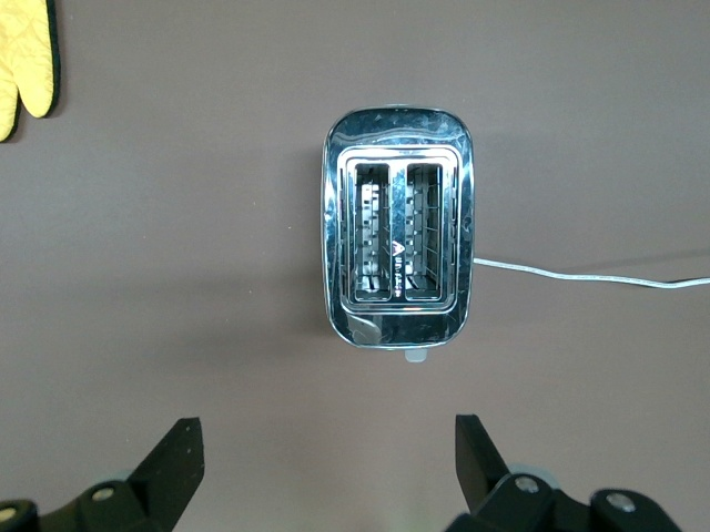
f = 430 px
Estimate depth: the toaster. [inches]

around 17.5 inches

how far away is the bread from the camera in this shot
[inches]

This photo doesn't show any bread.

